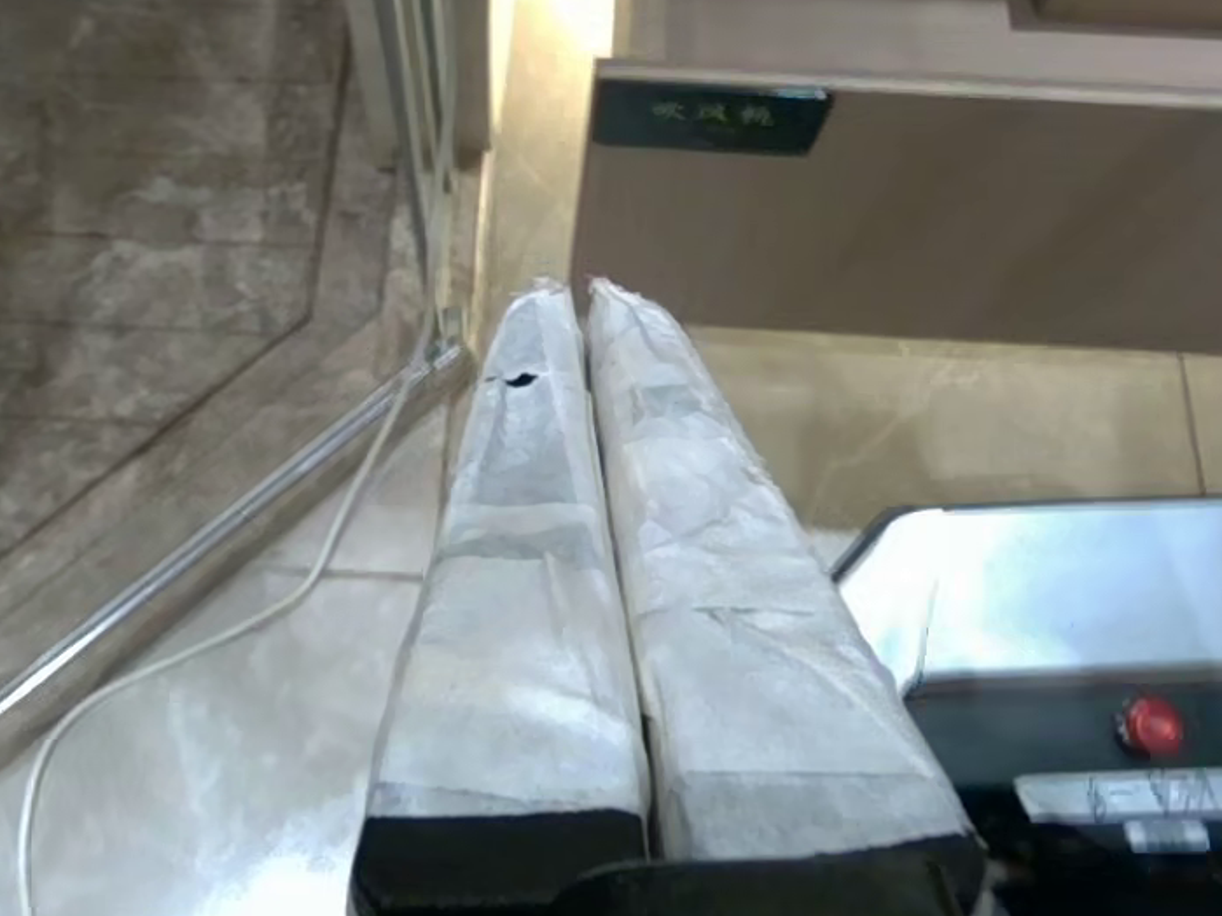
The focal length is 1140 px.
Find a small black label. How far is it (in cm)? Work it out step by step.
Pixel: (712, 116)
Edge pixels: (592, 111), (824, 123)
Span in the image = √((824 − 592)² + (123 − 111)²) = 232 px
Real span ≈ 8.8 cm
Distance = focal length × real span / span in the image = 1140 × 8.8 / 232 = 43.2 cm
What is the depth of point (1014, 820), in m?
0.49
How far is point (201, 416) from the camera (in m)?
0.76
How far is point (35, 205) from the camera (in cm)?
81.3
